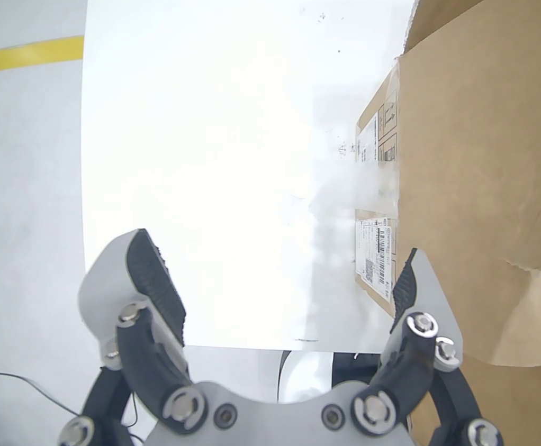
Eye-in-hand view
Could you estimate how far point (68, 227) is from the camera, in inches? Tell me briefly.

Measured from the camera, point (68, 227) is 41.1 inches away.

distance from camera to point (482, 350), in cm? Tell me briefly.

From the lens, point (482, 350) is about 14.2 centimetres away.

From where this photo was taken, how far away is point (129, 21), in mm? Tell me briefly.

The camera is separated from point (129, 21) by 396 millimetres.

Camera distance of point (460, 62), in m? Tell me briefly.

Point (460, 62) appears at a camera distance of 0.161 metres.

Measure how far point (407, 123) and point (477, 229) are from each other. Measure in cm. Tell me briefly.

Measured in 3D, the distance from point (407, 123) to point (477, 229) is 10.7 centimetres.

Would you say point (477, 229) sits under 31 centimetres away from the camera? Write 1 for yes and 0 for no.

1

